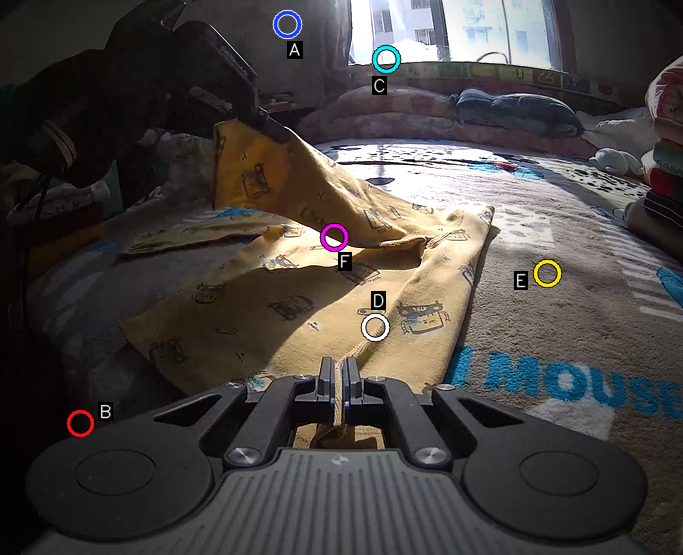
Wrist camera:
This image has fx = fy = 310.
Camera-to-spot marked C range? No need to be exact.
About 1.52 m

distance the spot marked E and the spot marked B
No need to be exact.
About 0.39 m

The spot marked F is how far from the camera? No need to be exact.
About 0.29 m

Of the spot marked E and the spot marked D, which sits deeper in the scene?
The spot marked E

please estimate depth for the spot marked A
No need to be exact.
About 1.54 m

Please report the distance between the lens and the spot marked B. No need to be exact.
About 0.15 m

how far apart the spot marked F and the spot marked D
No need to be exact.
About 0.12 m

